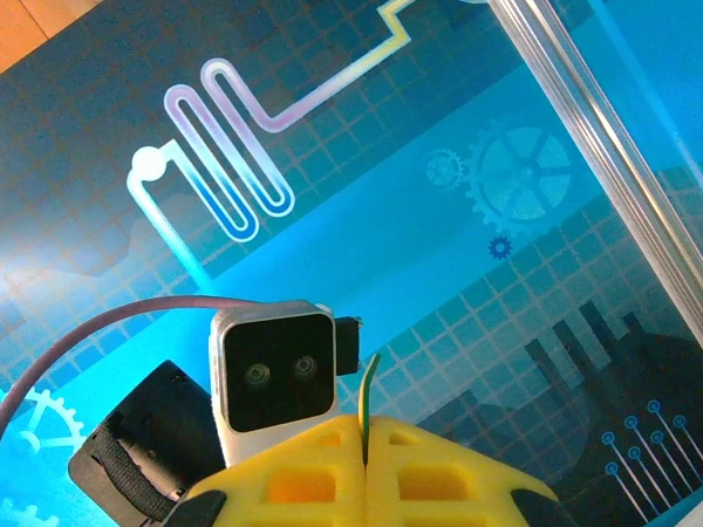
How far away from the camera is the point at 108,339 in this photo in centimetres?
56.8

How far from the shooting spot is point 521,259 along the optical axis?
1.884ft

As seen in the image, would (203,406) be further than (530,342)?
No

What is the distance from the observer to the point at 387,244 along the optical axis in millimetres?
569

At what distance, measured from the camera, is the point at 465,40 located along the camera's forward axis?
1.812ft

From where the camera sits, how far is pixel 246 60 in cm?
54.6

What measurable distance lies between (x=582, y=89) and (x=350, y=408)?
47.9cm

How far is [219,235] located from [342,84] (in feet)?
0.772

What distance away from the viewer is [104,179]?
552mm

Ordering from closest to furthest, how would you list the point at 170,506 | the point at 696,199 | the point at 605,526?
the point at 170,506, the point at 696,199, the point at 605,526

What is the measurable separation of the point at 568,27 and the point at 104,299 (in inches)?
24.89

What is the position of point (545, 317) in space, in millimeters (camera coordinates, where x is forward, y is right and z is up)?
(580, 248, -70)

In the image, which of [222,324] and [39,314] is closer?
[222,324]

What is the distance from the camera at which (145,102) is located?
54.6cm

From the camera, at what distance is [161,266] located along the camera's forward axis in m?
0.563

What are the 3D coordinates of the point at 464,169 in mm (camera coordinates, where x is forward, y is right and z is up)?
(564, 139, 116)

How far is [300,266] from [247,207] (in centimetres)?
9.5

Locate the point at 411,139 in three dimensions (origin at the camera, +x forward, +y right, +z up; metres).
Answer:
(0.560, 0.074, 0.151)

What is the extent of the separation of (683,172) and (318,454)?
1.890 ft

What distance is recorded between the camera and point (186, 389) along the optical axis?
0.778 ft

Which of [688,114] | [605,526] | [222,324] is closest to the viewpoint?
[222,324]

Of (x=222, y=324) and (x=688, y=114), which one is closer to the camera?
(x=222, y=324)

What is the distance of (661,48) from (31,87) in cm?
67.9
